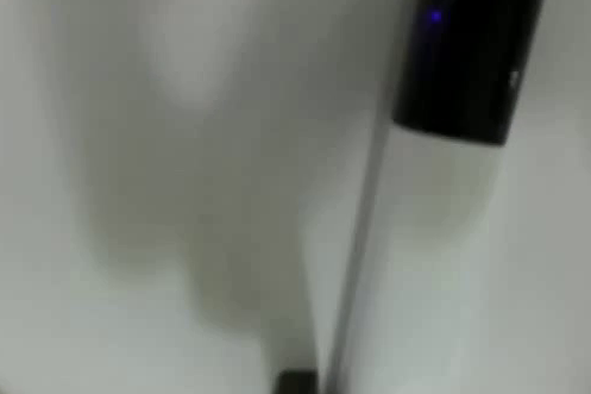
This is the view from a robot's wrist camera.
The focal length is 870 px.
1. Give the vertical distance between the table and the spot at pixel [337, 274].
about 0 inches
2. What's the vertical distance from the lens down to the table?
about 6 inches
